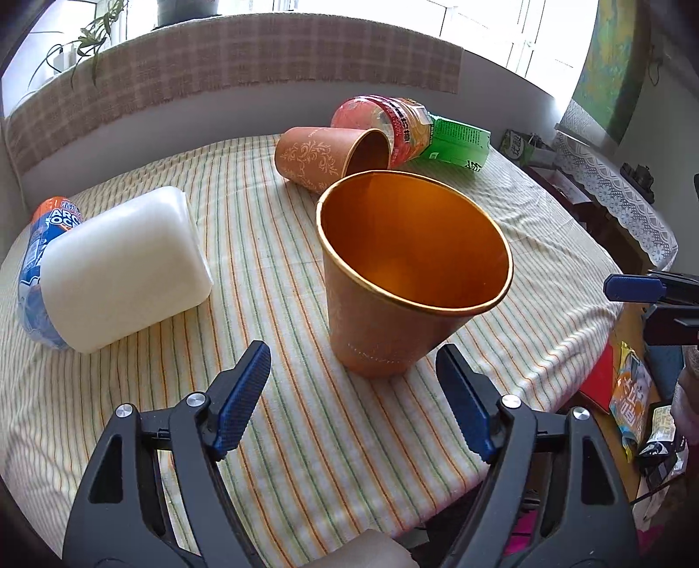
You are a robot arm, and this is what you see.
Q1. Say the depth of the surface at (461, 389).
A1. 8.3cm

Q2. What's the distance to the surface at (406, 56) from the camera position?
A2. 37.1cm

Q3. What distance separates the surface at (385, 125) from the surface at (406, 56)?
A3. 33.6cm

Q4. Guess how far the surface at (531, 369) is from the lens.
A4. 14.4cm

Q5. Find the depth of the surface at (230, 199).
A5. 21.2cm

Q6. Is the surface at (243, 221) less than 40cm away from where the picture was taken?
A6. yes

